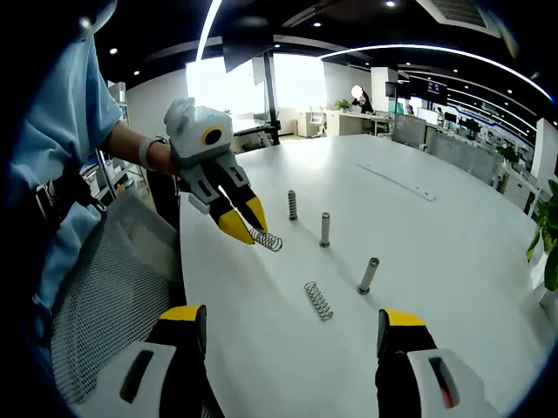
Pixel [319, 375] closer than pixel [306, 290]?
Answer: Yes.
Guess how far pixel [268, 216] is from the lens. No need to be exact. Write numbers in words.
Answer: Thirty-eight centimetres.
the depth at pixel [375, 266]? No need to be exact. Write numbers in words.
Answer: Nineteen centimetres.
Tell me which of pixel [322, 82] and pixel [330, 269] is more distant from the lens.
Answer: Pixel [322, 82].
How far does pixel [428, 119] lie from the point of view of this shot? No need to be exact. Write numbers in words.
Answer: One hundred eighty centimetres.
